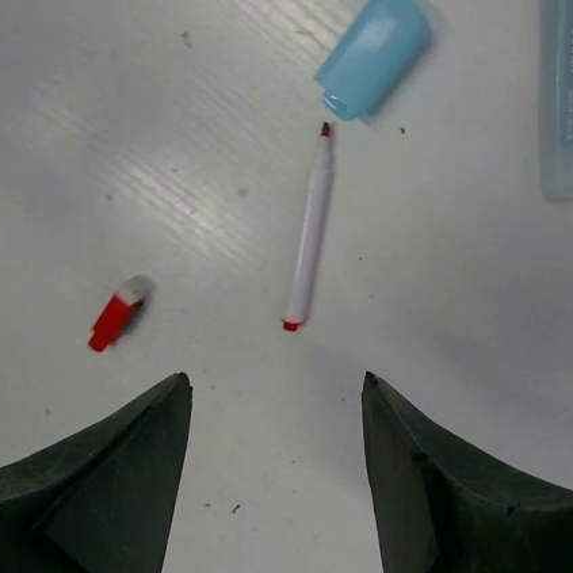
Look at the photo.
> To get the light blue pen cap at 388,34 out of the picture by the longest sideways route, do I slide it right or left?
left
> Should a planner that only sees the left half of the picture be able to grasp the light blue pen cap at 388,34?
no
